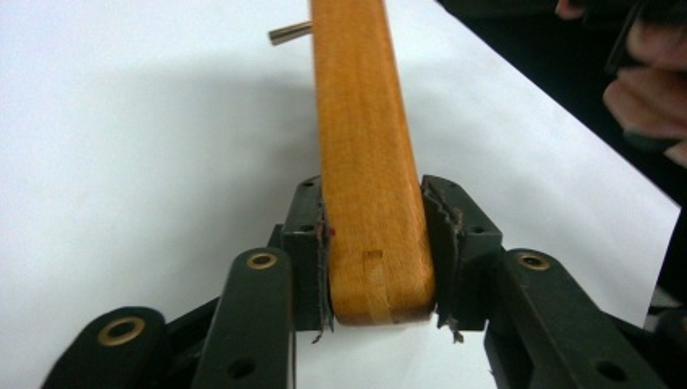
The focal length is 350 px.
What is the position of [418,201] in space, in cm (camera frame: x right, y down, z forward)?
(1.9, 0.2, 8.8)

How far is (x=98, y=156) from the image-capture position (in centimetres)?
17.4

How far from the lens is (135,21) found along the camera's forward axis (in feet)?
0.773

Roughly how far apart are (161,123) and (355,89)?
145mm

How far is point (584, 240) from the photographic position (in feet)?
0.881

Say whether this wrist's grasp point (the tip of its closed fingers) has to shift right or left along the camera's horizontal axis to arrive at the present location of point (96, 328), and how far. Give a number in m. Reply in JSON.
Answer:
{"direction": "left", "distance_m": 0.050}

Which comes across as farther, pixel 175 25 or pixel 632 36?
pixel 175 25

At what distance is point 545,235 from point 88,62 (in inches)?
12.60

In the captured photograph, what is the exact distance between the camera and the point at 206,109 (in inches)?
8.43

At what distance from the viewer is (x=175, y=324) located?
0.066 metres

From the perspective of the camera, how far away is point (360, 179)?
0.090 m

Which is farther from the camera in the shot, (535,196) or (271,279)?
(535,196)

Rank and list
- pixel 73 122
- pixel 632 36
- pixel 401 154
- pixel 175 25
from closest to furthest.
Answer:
pixel 401 154, pixel 632 36, pixel 73 122, pixel 175 25

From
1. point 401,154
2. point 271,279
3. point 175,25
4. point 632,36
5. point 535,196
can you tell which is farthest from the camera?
point 535,196

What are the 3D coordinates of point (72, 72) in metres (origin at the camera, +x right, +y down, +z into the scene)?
(-0.153, -0.069, 0.196)

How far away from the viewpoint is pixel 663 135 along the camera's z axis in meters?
0.168

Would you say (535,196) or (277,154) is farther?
(535,196)

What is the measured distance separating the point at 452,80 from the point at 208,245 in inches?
10.94

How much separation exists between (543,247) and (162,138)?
0.844ft

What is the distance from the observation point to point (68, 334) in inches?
5.16

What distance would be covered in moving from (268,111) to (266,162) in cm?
4.4

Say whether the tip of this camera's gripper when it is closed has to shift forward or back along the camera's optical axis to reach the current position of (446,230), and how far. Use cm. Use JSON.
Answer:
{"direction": "back", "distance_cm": 3.0}

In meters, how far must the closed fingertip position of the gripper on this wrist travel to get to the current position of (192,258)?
0.096

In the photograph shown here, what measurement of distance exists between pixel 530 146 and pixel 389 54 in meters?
0.268

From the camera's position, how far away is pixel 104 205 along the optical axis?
0.530ft

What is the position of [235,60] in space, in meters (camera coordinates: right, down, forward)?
(-0.076, -0.095, 0.248)

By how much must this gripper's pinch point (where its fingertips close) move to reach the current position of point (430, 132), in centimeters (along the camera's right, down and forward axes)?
(5.9, -5.8, 16.7)
